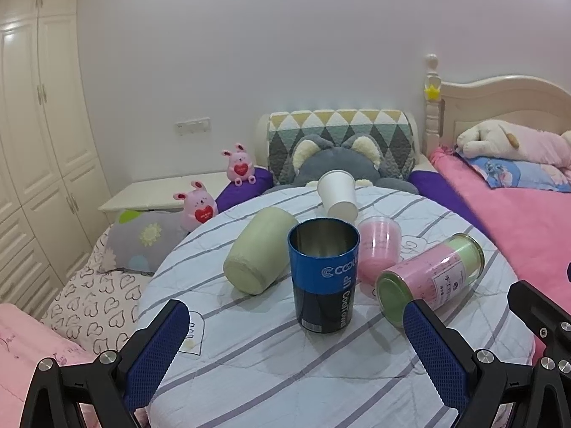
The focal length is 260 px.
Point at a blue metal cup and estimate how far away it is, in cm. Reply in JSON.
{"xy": [324, 274], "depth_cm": 21.1}
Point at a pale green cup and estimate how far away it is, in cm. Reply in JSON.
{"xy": [256, 255], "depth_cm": 29.6}
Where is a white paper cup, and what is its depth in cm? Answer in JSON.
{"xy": [337, 197], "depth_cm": 41.1}
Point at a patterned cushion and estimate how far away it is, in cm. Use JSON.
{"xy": [340, 129], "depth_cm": 105.5}
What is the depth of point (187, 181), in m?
1.418
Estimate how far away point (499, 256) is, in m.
0.310
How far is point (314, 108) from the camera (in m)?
1.170
